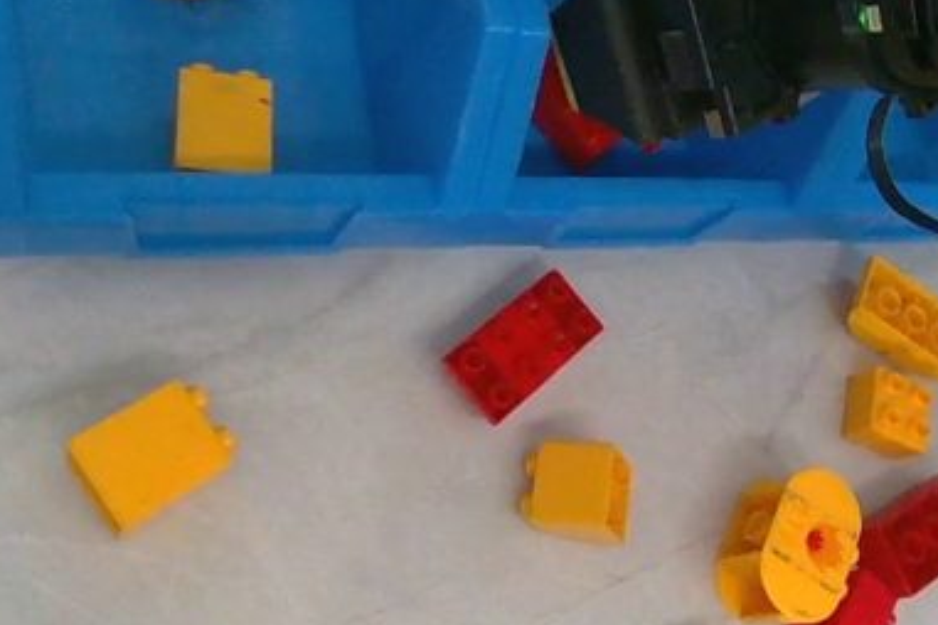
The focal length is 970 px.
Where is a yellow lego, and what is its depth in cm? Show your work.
Location: (151, 451)
Opposite edges: (92, 491), (205, 417)
Span in the image = √((205 − 92)² + (491 − 417)²) = 135 px
Actual span ≈ 3.9 cm
Distance from the camera = focal length × actual span ÷ span in the image = 970 × 3.9 ÷ 135 = 28.0 cm
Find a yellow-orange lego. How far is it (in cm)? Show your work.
Location: (579, 500)
Opposite edges: (534, 488), (629, 496)
Span in the image = √((629 − 534)² + (496 − 488)²) = 95 px
Actual span ≈ 3.7 cm
Distance from the camera = focal length × actual span ÷ span in the image = 970 × 3.7 ÷ 95 = 37.8 cm
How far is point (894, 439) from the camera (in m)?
0.423
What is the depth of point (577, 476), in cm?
35.5
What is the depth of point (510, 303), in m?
0.370
